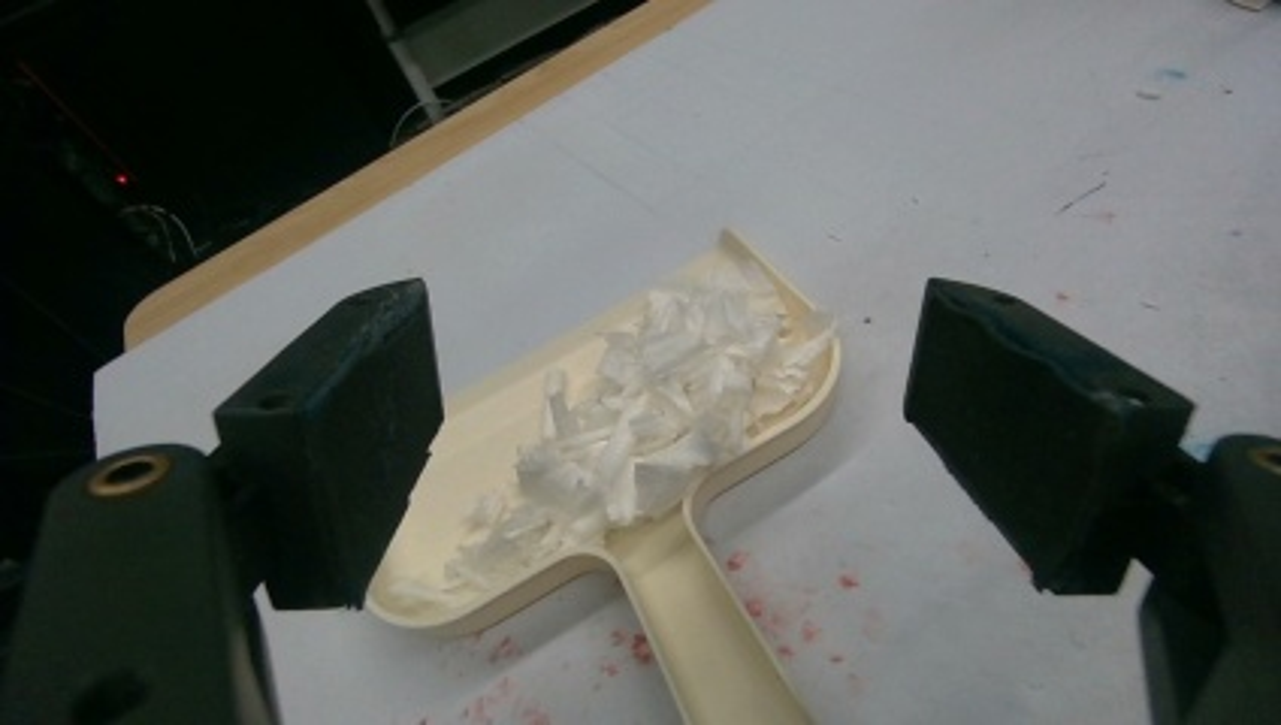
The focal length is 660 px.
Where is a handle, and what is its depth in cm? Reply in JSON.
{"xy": [723, 672], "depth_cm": 17.7}
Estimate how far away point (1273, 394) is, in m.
0.183
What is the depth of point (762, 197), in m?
0.299
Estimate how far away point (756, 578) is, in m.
0.190
